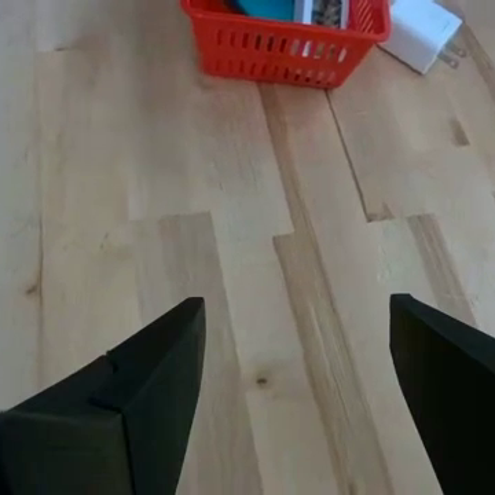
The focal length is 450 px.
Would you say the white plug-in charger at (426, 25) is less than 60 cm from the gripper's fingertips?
yes

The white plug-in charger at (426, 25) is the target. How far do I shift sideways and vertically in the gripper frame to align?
right 9.6 cm, up 8.7 cm

